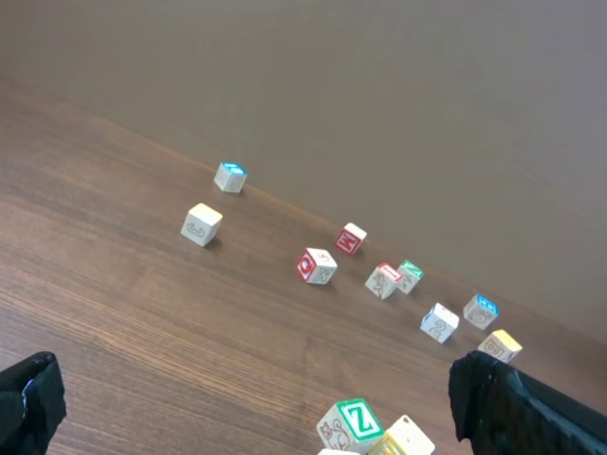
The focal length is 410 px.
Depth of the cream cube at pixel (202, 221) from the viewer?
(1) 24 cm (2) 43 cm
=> 2
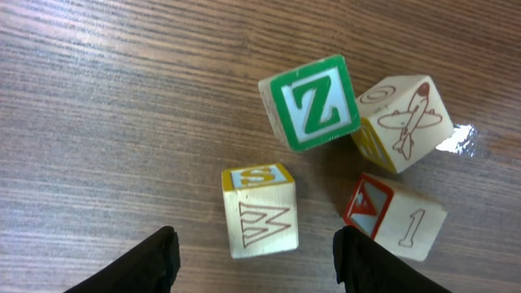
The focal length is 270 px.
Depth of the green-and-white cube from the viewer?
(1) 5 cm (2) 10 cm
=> 2
